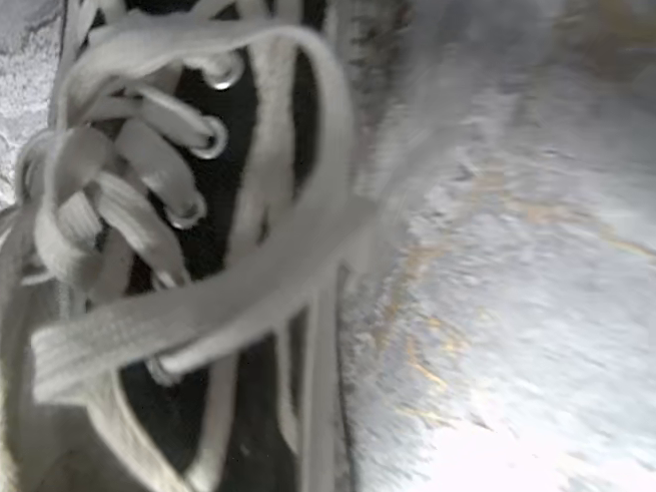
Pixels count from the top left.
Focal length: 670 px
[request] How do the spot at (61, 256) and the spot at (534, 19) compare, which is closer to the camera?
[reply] the spot at (61, 256)
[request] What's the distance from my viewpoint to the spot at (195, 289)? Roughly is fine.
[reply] 11 cm
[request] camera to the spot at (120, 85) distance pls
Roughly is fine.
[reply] 13 cm
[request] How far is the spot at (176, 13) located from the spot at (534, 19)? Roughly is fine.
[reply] 8 cm
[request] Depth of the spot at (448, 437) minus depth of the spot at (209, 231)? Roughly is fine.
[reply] 6 cm
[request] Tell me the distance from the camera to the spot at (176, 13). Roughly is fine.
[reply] 15 cm
